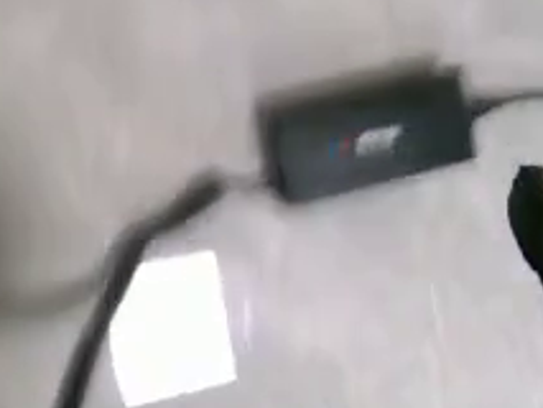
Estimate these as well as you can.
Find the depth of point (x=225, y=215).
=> 81.0 cm
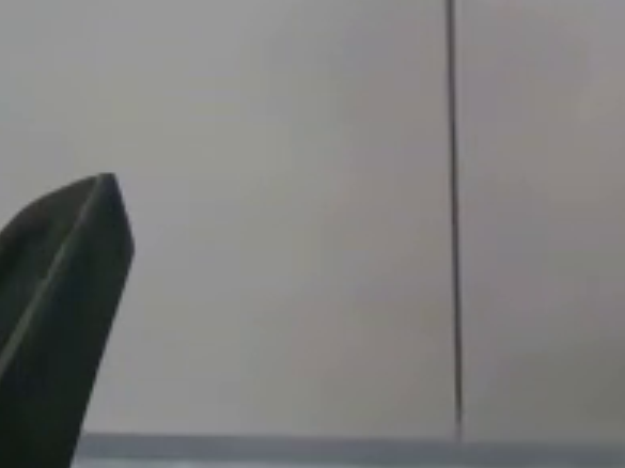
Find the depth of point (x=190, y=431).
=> 76.5 cm
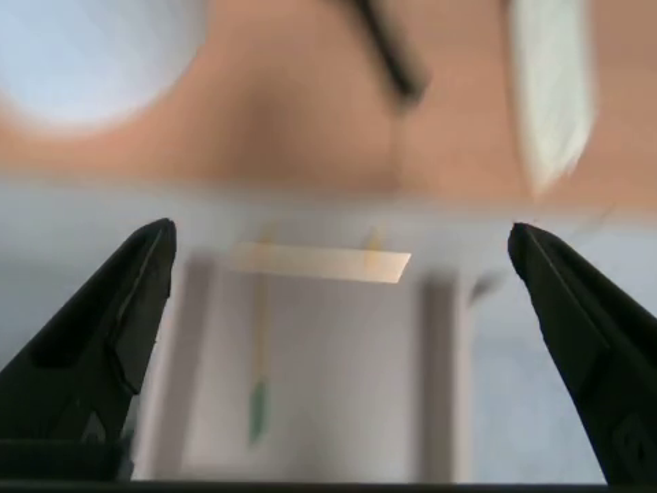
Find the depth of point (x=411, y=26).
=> 30.7 cm
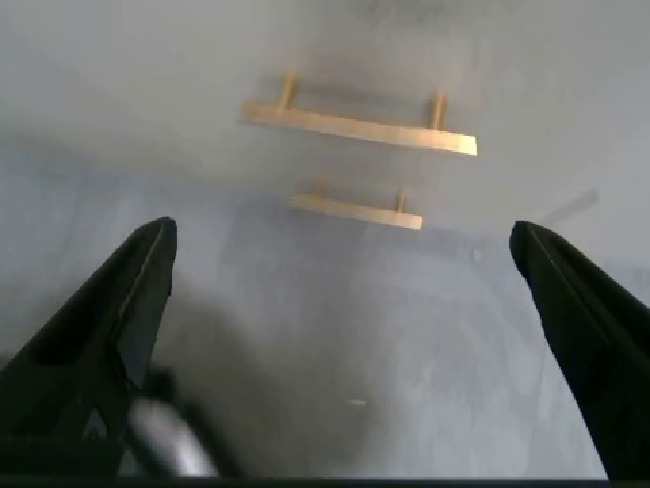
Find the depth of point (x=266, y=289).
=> 67.3 cm
